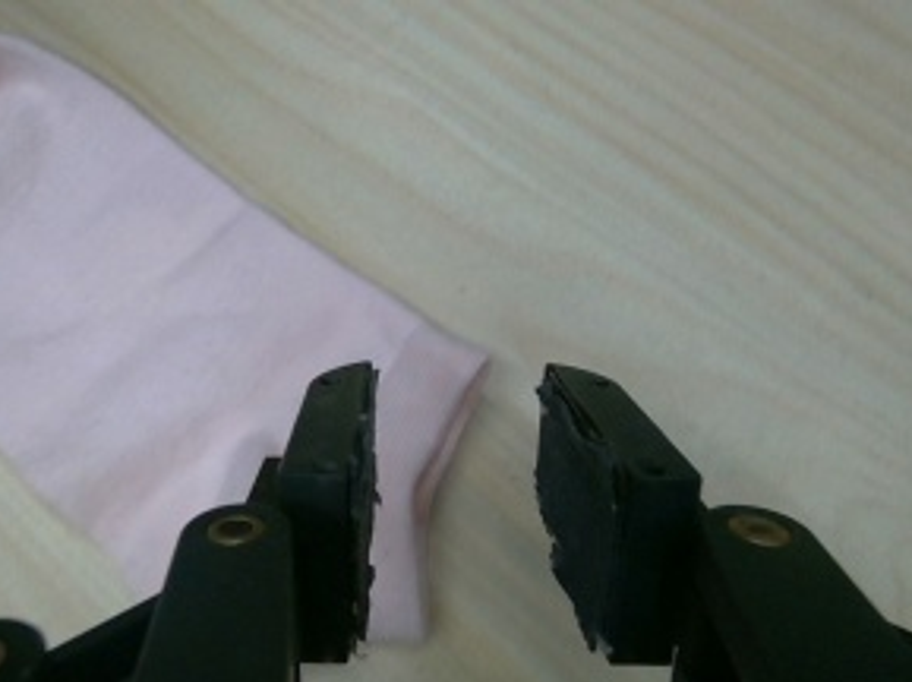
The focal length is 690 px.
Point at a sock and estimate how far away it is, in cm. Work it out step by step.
Pixel: (77, 285)
Edges: (24, 477), (227, 188)
Size in pixels = sqrt((227 - 24)^2 + (477 - 188)^2) = 353 px
Physical size: about 8.2 cm
Distance from the camera = focal length * physical size / size in pixels = 690 * 8.2 / 353 = 16.0 cm
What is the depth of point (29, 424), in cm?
15.7
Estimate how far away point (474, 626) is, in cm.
14.1
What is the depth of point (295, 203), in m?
0.163
